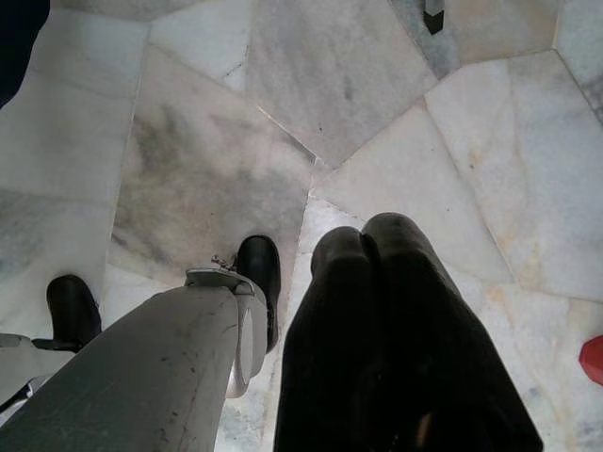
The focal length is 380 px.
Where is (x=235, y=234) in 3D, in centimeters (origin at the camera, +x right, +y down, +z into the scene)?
(-11.3, 2.2, 64.6)

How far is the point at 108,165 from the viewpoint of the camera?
0.638 metres

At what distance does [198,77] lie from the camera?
2.086 feet

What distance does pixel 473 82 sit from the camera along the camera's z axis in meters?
0.643

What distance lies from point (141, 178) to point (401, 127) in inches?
17.54

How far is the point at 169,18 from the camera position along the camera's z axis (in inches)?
24.88

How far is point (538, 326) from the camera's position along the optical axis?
0.671m

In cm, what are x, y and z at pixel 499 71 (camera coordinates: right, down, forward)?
(33.5, -25.5, 64.4)

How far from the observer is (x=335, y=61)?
63.6 centimetres

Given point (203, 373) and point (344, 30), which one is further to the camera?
point (344, 30)

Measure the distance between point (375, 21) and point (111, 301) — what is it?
0.647m

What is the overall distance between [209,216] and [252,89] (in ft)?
0.731

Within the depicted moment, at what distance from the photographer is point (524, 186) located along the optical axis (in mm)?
656

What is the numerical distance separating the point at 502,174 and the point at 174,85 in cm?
57.7

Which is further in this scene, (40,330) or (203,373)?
(40,330)

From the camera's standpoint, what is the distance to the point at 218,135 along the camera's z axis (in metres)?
0.639

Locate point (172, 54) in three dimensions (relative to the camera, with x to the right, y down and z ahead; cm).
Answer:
(-21.5, -27.9, 63.4)

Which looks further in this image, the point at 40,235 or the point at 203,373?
the point at 40,235

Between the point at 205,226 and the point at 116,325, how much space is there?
48.1 cm

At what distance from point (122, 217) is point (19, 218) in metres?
0.172

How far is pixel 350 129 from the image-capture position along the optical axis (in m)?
0.642
